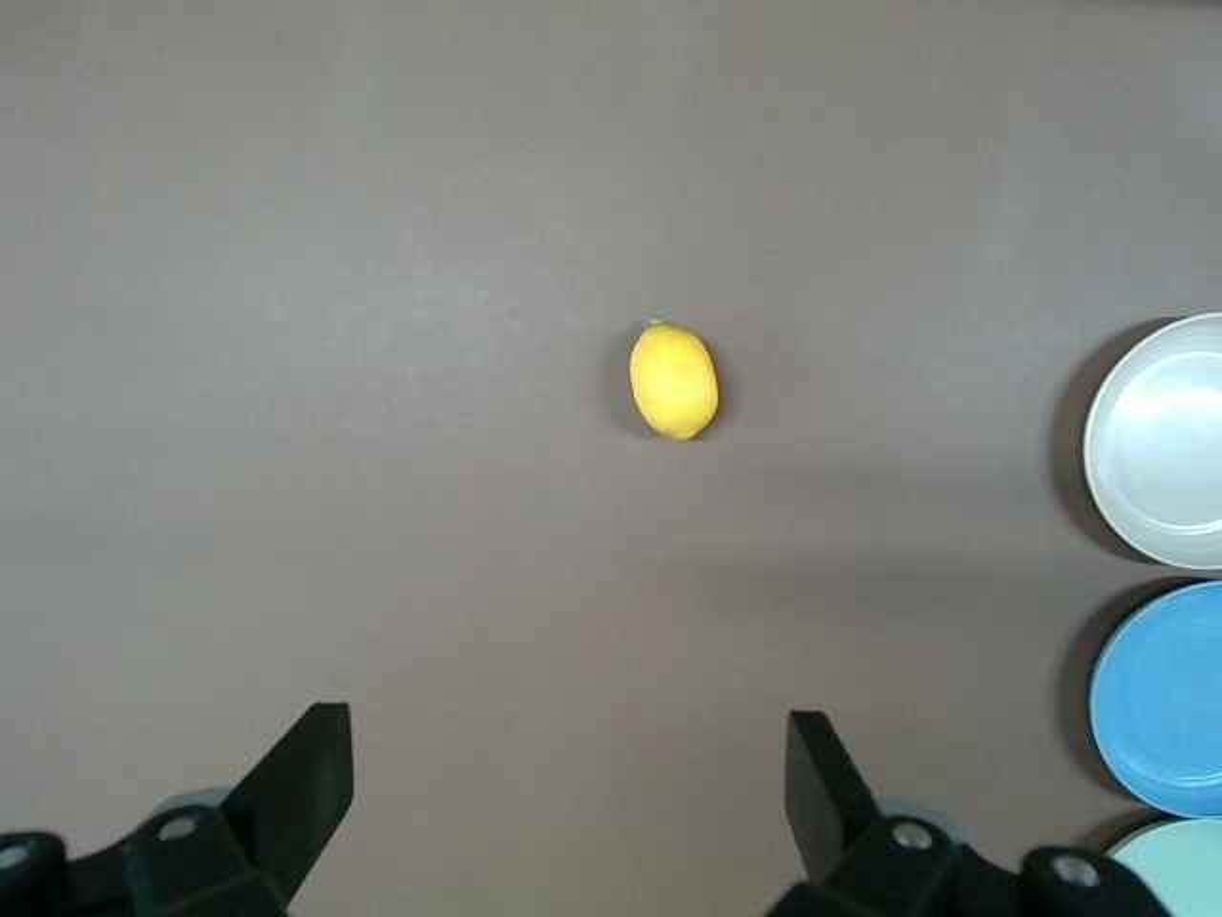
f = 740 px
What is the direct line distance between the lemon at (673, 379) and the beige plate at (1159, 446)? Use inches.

Estimated: 15.5 inches.

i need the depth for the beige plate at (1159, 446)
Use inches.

Maybe 22.8 inches.

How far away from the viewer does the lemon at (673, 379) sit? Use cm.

Maybe 53.6 centimetres.

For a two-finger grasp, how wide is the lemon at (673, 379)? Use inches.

Somewhere near 2.5 inches.

